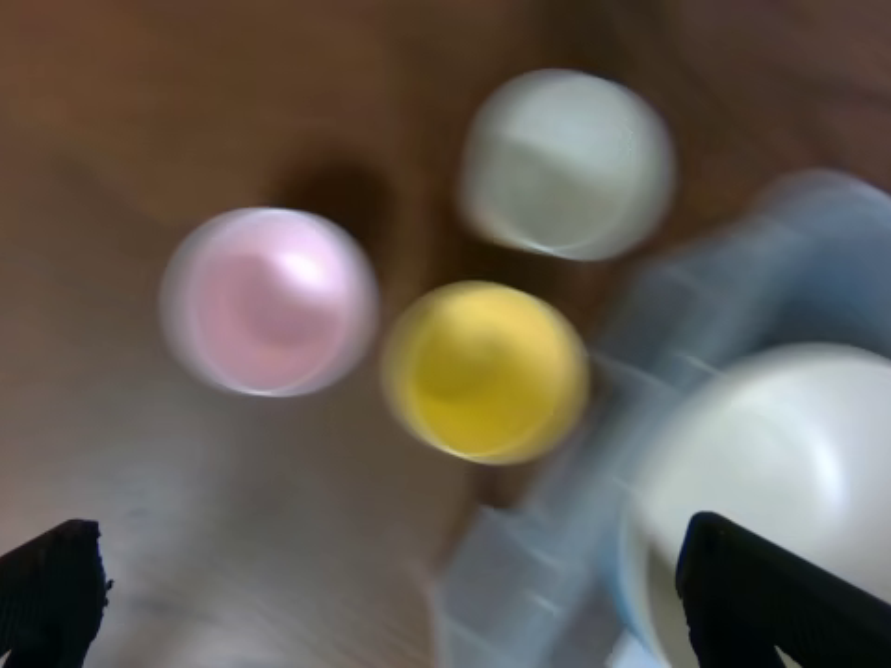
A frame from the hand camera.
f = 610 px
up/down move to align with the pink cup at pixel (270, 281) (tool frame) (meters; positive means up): -0.023
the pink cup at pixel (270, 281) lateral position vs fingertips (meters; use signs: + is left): 0.048
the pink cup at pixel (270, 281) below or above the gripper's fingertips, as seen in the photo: above
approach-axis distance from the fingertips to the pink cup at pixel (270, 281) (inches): 7.0
